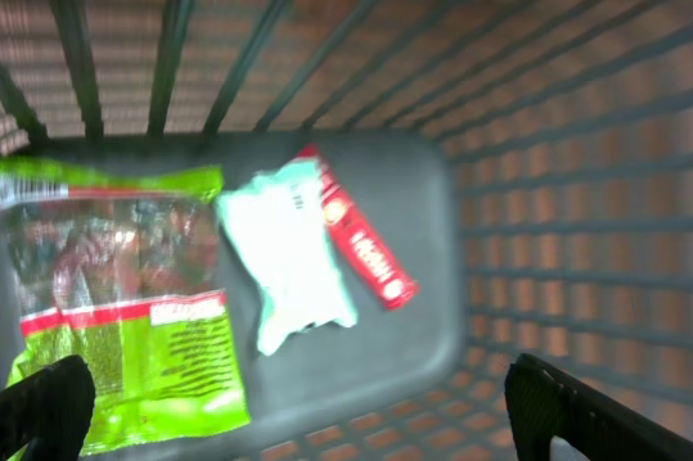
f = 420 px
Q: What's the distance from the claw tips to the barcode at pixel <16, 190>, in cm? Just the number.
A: 21.4
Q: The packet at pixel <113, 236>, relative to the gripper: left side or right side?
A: left
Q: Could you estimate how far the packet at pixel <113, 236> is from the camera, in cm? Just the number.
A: 23.8
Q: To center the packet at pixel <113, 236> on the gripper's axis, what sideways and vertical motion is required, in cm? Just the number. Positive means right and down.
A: -10.7, 3.6
